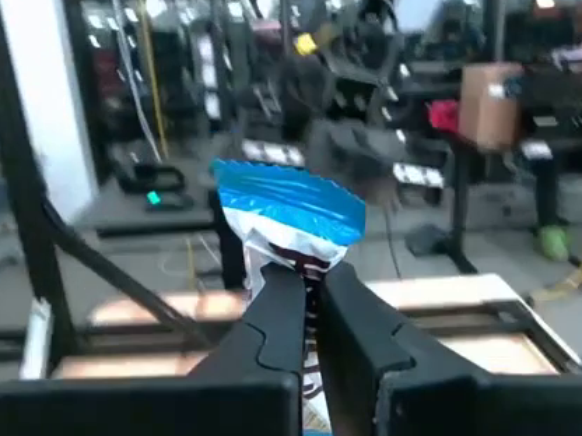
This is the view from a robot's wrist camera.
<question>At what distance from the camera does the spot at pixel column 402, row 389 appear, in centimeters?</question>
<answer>5.5 cm</answer>
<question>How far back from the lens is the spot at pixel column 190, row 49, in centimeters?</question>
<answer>333.3 cm</answer>
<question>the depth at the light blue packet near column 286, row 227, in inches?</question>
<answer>4.2 in</answer>
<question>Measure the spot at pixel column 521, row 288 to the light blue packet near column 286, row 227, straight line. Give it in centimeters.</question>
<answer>263.0 cm</answer>
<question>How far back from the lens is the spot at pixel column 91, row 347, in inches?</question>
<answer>27.9 in</answer>
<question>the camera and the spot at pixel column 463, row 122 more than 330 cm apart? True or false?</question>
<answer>false</answer>
